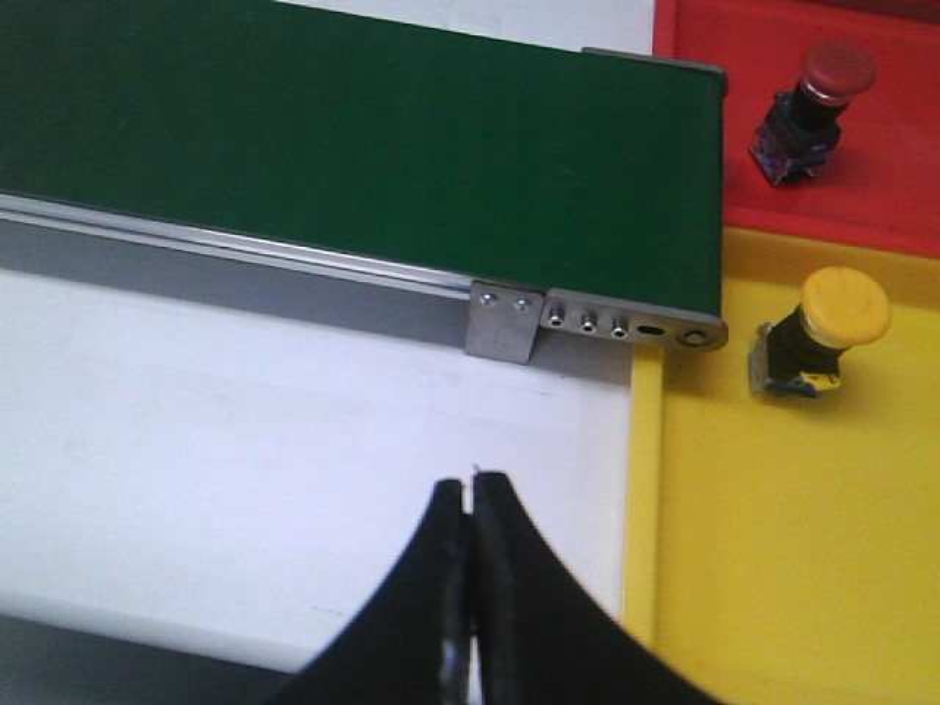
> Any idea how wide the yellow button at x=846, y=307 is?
3.6 cm
